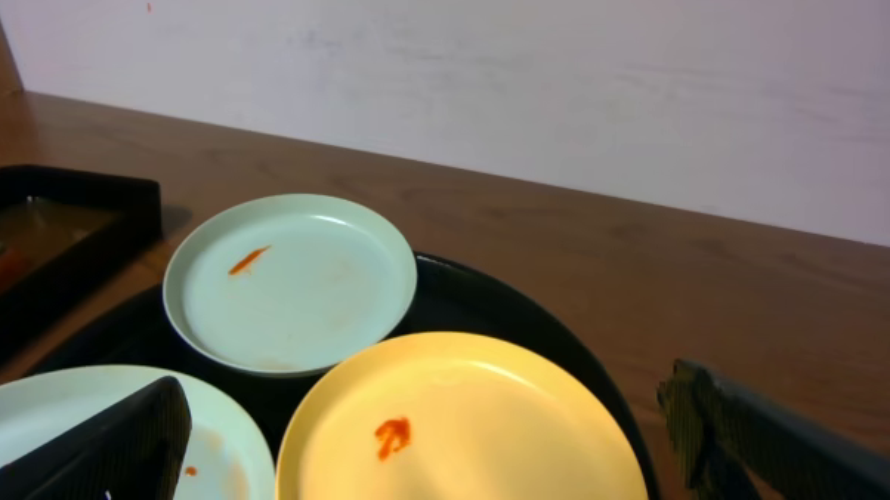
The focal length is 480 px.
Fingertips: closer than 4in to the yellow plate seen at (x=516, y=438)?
Nope.
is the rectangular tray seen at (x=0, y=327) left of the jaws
Yep.
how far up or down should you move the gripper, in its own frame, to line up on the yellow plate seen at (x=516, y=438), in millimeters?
down: 152
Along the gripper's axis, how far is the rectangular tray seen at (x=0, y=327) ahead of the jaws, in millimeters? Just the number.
188
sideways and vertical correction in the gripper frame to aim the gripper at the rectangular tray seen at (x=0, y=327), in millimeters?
left: 277 / down: 119
